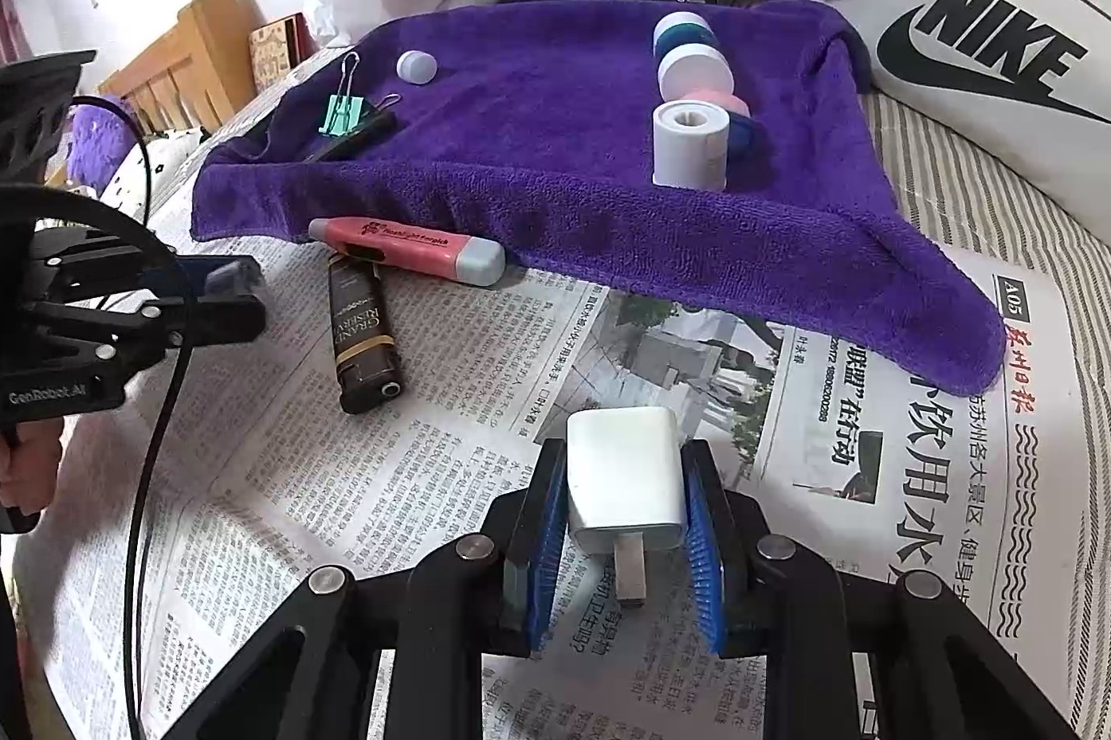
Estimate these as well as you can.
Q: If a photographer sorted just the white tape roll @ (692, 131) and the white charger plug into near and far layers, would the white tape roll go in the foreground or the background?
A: the background
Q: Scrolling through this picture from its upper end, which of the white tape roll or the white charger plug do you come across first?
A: the white tape roll
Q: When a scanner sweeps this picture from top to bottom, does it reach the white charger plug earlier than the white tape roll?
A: no
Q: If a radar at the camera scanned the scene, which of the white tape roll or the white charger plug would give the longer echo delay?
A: the white tape roll
